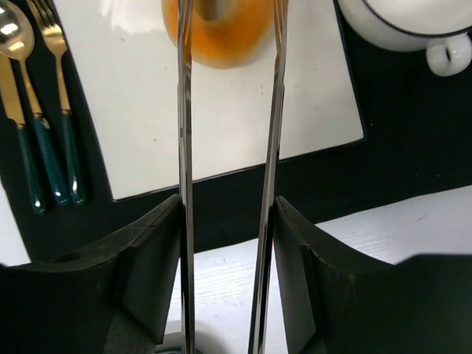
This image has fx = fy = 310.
In a list sorted by increasing x-coordinate, would an object exactly at the image centre come after or before the fork at pixel 63,88?
(A) after
(B) before
(A) after

Spin the picture half a turn in its own plane. Which side of the gold spoon at pixel 30,88 is the white cup at pixel 405,9 on then, right or left?
(A) left
(B) right
(A) left

Reading the camera's view from left to right, is the gripper reached before the gold spoon at pixel 30,88?
(A) no
(B) yes
(A) no

If a tag for the gripper must sit beside it facing away from the fork at pixel 63,88, should it go on the gripper's right or left side?
(A) left
(B) right
(B) right

If the picture stays fixed, which way must the frame move to put the white cup at pixel 405,9 in the centre, right or left?
(A) right
(B) left
(A) right

